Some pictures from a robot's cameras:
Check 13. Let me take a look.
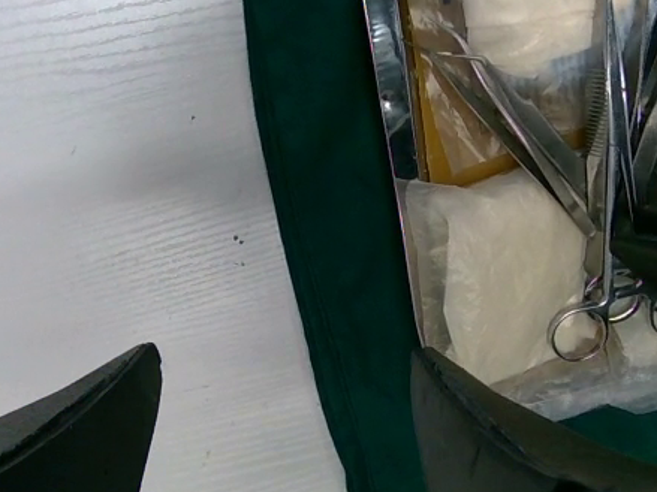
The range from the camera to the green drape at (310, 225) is 24.1 cm.
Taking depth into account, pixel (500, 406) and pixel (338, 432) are 18.9 cm apart.
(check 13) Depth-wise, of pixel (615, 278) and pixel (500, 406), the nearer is pixel (500, 406).
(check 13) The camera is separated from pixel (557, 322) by 26.4 cm.
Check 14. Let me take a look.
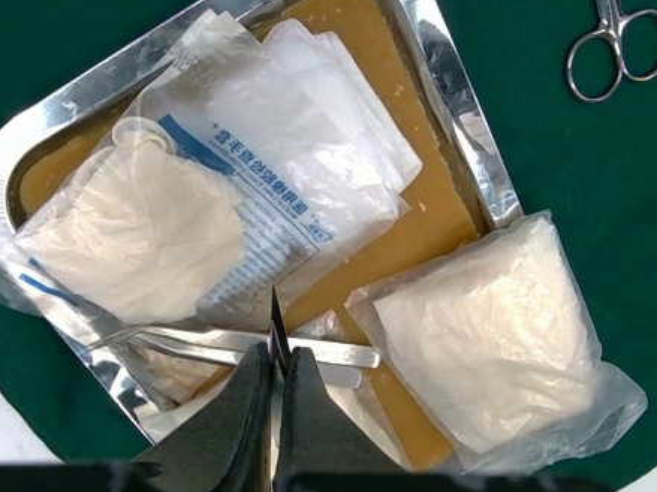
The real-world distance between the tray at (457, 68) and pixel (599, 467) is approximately 23.8 cm.
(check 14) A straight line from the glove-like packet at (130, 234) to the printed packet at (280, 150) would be 6.2 cm long.
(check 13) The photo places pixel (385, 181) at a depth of 23.8 cm.
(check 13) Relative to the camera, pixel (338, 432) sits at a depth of 27.8 cm.
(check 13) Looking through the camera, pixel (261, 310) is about 25.6 cm away.
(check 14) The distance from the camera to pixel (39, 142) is 20.8 cm.
